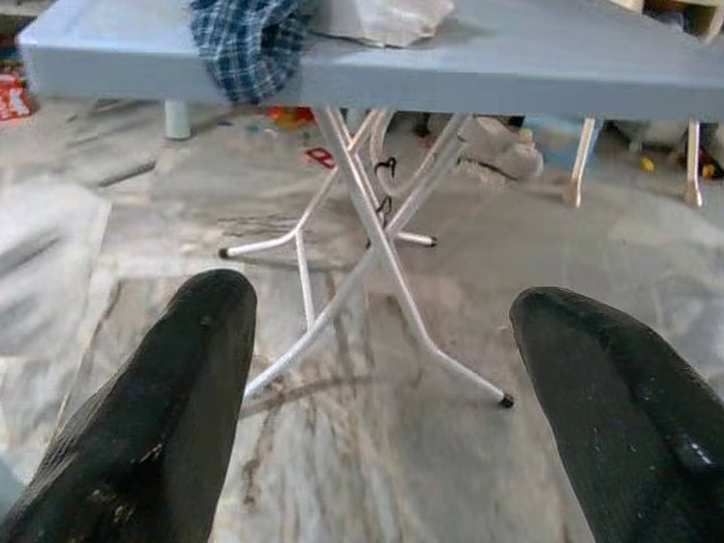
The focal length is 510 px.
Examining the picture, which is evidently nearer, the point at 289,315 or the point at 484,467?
the point at 484,467

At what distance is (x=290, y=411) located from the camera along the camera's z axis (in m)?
1.035

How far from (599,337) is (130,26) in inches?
19.85

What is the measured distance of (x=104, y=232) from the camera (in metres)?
1.401

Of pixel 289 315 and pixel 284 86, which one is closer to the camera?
pixel 284 86

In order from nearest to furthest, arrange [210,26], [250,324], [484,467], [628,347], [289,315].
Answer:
[628,347] → [250,324] → [210,26] → [484,467] → [289,315]

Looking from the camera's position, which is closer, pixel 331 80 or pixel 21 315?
pixel 331 80

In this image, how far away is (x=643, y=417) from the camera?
0.063 m

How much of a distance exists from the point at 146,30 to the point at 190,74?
0.229ft

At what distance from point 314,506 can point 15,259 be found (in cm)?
98.2

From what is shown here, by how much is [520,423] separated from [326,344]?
453mm

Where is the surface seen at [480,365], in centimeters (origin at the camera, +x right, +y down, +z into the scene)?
(27.5, 21.9, 117.7)

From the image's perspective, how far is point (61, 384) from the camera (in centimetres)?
102.8

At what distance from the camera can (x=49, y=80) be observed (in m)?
0.417

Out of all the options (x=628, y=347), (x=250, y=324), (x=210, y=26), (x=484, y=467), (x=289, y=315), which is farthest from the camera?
(x=289, y=315)

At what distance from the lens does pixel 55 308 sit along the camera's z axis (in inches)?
46.44

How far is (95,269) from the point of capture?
128.7cm

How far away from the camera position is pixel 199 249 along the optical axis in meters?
1.389

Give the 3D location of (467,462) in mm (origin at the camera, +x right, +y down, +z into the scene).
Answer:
(204, 371, 988)

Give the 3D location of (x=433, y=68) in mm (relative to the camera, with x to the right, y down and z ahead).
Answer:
(65, -184, 464)

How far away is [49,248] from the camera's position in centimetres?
132.9

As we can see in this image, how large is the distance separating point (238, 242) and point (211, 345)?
4.600ft

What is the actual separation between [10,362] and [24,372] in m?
0.045
